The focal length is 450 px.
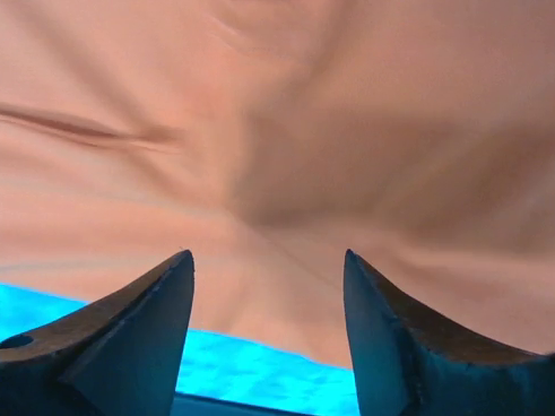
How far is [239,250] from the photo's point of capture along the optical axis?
0.190 metres

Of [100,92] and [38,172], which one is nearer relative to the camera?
[100,92]

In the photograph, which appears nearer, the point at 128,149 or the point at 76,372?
the point at 76,372

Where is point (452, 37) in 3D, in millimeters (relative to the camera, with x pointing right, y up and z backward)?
(51, 49, -128)

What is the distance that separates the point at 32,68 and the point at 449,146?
15.0 cm

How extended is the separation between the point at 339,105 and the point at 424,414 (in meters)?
0.106

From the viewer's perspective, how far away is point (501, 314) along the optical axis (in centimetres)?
18.4

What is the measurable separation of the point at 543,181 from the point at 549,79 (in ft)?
0.118

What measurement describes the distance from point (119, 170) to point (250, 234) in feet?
0.192

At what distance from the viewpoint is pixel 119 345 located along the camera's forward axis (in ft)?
0.276

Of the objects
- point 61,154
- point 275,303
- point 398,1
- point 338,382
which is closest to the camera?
point 398,1

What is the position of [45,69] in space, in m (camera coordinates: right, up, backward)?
(-0.084, 0.050, -0.160)

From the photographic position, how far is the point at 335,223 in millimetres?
174

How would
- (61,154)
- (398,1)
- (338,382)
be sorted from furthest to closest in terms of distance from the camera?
(338,382)
(61,154)
(398,1)

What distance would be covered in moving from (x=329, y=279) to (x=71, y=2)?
0.461 feet

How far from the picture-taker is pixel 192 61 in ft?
0.488

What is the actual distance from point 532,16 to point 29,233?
0.216m

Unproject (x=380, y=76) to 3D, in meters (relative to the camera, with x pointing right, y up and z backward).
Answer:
(0.032, 0.041, -0.138)

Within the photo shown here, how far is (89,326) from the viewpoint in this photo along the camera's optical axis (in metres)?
0.086

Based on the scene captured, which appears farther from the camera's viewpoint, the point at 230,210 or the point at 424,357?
the point at 230,210

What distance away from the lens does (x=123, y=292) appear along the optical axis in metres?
0.107

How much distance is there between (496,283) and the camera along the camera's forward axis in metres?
0.176

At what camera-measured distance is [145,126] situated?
16.5 centimetres
